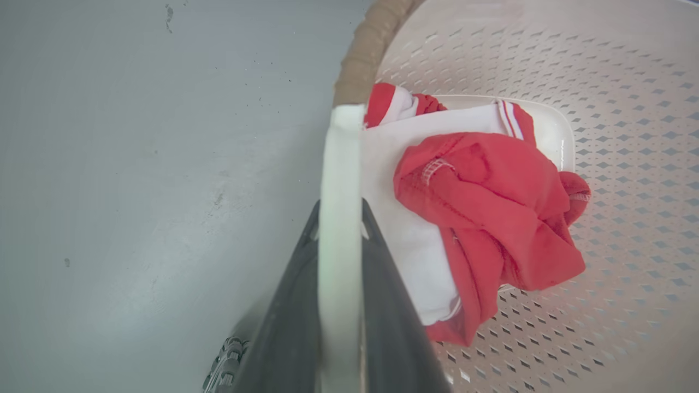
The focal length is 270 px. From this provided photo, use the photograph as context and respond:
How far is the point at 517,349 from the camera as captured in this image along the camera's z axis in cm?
20.4

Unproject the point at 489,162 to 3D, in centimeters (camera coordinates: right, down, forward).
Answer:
(7.9, -1.4, 15.0)

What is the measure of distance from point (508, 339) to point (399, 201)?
15.7 cm

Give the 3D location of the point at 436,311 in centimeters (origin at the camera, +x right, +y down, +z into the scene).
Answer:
(5.7, 8.1, 17.3)

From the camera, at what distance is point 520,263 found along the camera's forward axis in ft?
0.53

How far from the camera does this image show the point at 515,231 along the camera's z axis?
15.0 cm

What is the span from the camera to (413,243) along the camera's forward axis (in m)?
0.17

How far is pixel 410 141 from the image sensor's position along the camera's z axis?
0.17 metres

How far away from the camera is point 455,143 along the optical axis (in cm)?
15.3

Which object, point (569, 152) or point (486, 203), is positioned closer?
point (486, 203)

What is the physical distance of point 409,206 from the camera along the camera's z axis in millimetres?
159

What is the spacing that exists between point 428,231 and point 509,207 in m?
0.05

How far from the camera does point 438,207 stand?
151mm

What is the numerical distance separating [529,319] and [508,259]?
0.10 metres

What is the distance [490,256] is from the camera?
159 millimetres

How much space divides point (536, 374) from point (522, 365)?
0.034 ft

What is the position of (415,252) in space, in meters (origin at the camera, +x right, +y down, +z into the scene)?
(0.041, 0.040, 0.167)

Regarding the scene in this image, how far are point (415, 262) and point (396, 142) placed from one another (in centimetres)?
7.7

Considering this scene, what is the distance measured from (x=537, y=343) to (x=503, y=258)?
108mm

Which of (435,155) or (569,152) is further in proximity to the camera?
(569,152)
